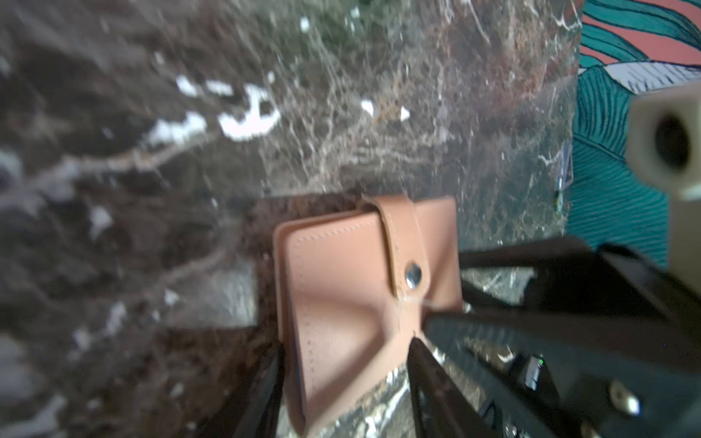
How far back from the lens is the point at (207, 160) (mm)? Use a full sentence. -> From the lens, the point at (207, 160) is about 75 mm away.
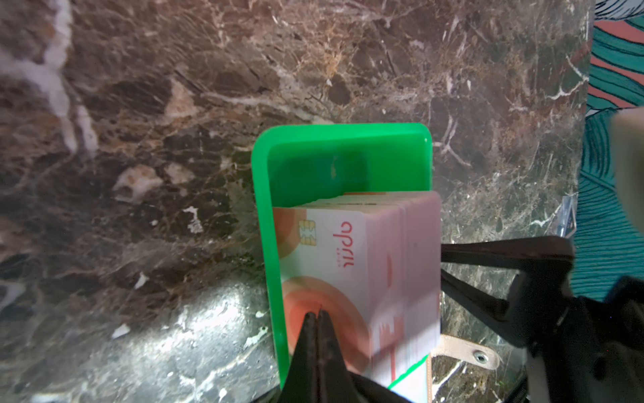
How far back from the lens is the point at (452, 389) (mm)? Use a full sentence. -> From the lens, the point at (452, 389) is about 237 mm away.
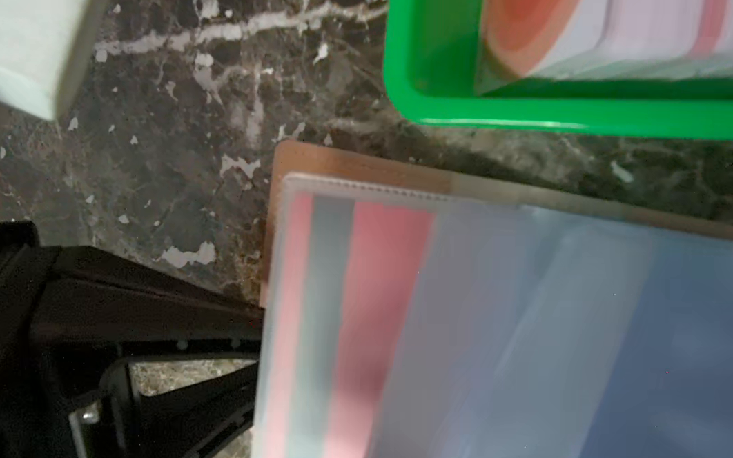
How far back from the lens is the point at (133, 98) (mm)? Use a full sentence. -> From the lens, the point at (133, 98) is about 197 mm away.
